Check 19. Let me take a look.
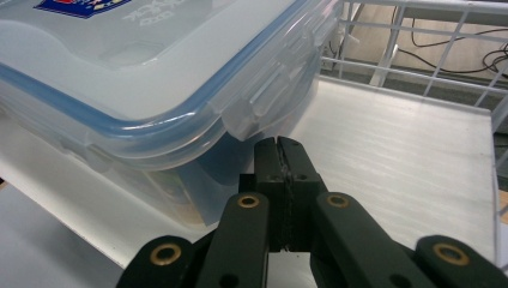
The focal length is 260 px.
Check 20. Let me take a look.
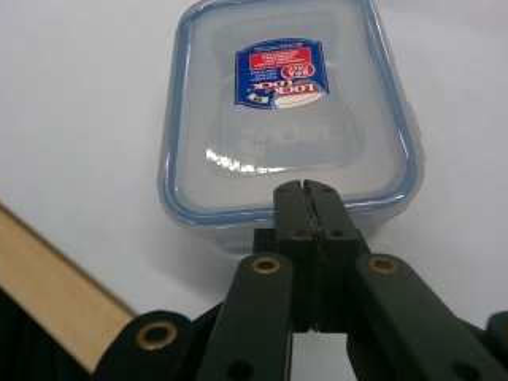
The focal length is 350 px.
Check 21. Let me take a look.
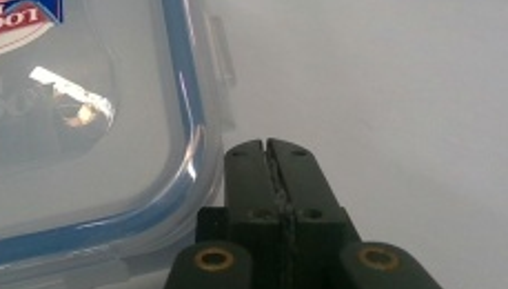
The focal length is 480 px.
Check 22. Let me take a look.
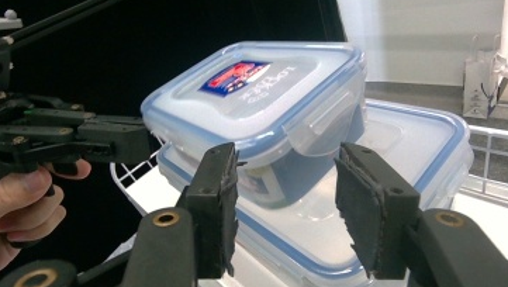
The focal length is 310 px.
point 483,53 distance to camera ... 130.8 cm
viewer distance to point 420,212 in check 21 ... 13.2 cm
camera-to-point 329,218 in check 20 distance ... 8.5 cm
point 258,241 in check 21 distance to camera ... 7.7 cm
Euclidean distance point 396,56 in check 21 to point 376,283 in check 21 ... 10.1 cm
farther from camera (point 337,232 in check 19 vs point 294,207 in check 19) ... point 294,207 in check 19
